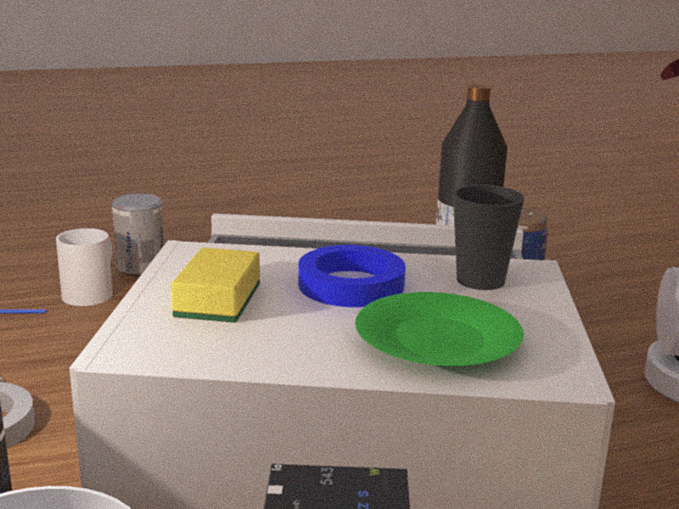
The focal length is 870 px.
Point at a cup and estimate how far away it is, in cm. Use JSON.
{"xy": [485, 233], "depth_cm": 86.6}
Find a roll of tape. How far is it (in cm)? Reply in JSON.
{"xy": [350, 288], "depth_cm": 84.1}
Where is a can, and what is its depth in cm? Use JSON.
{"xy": [137, 232], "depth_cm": 128.4}
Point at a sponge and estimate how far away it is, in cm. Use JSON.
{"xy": [216, 285], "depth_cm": 80.0}
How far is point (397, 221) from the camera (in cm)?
158.0
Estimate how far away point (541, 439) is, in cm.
70.4
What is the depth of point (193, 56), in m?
3.156
